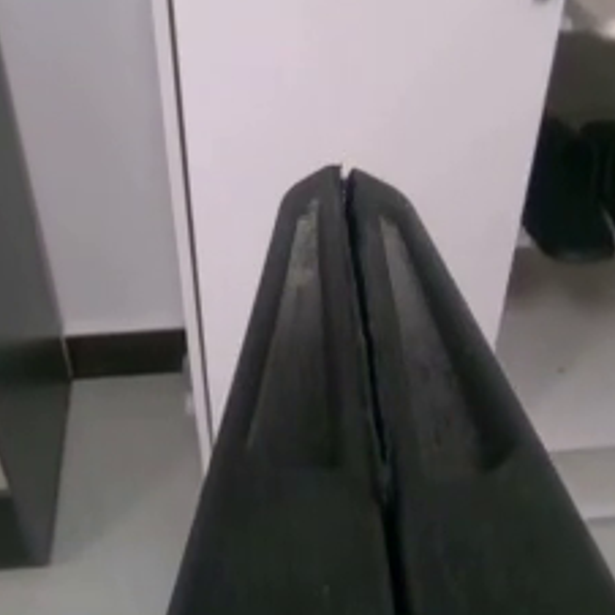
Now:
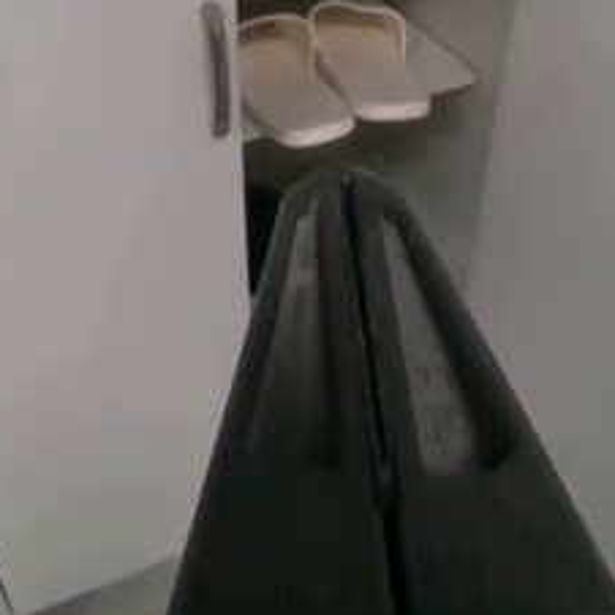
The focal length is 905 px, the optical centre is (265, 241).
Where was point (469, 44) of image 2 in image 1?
out of view
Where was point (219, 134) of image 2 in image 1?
out of view
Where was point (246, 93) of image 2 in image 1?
out of view
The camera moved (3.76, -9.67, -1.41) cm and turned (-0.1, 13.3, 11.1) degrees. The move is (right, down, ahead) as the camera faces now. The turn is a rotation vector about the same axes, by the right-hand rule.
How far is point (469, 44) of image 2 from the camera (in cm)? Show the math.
In image 1: out of view, so can't triangulate
Estimated depth ≈ 72.6 cm
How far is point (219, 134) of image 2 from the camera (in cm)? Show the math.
In image 1: out of view, so can't triangulate
Estimated depth ≈ 56.7 cm
